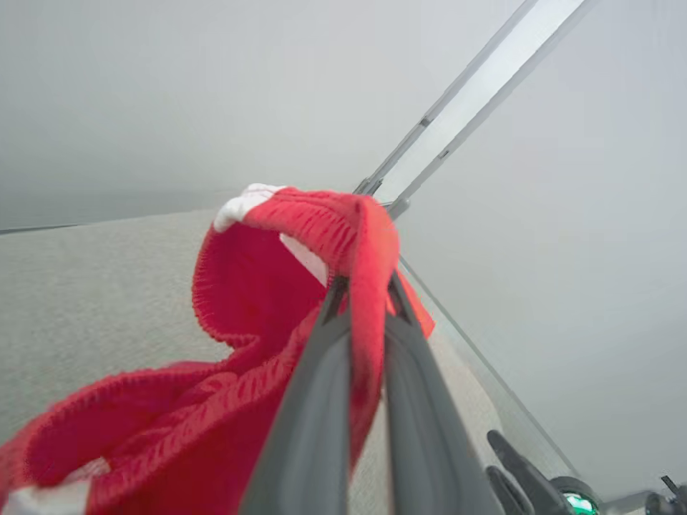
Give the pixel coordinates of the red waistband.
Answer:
[252, 301]

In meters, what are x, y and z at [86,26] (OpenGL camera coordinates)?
(-0.288, 0.259, -0.393)

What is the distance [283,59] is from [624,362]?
0.912m

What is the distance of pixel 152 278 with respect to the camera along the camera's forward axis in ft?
1.030

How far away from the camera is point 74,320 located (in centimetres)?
25.7

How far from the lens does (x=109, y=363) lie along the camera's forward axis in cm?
25.0

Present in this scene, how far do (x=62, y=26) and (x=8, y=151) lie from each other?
0.184m

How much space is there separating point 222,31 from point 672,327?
38.09 inches

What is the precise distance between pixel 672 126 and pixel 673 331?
0.412 meters

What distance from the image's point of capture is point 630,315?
68.9 centimetres

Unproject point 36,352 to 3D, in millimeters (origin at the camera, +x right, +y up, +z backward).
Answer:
(-193, -60, -230)

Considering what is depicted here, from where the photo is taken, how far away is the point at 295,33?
0.534 meters

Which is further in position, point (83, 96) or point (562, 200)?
point (562, 200)

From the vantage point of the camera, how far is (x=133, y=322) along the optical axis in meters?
0.278

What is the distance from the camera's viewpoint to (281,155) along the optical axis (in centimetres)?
75.3

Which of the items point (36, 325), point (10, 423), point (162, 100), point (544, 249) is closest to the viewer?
point (10, 423)

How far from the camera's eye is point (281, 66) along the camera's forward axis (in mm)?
570

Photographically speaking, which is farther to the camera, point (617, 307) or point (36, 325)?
point (617, 307)
